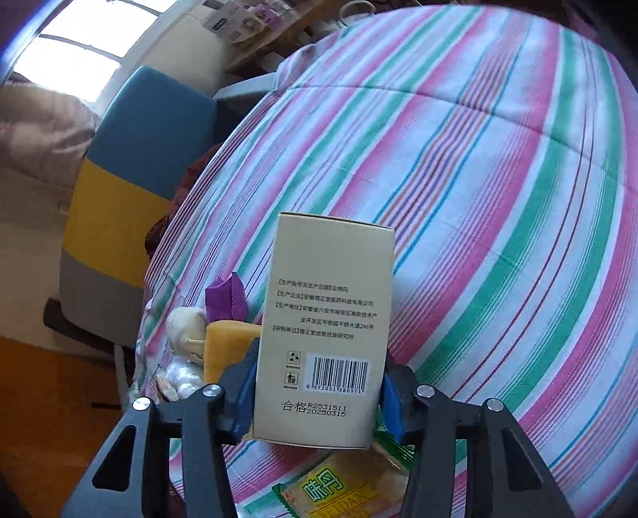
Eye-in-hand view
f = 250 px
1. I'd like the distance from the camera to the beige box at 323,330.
9.0 centimetres
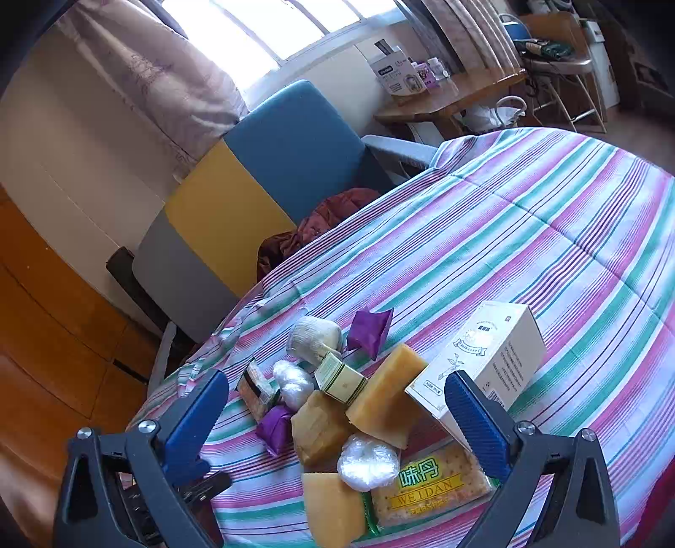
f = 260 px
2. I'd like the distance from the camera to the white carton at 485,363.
13.9 centimetres
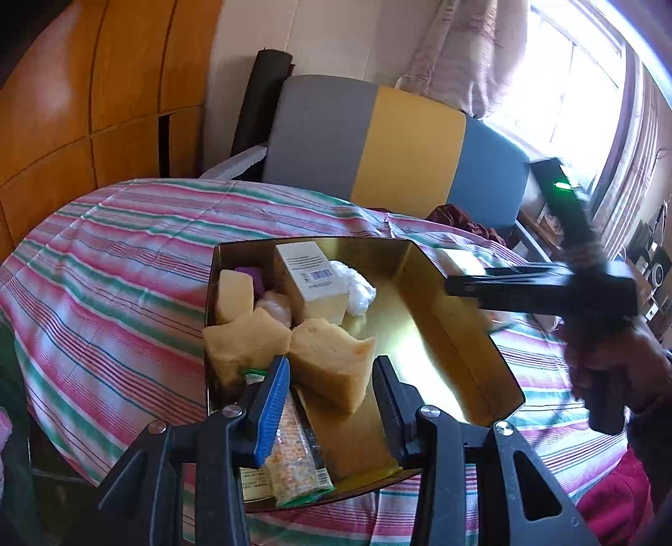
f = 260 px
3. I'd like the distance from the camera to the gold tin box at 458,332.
29.0 centimetres
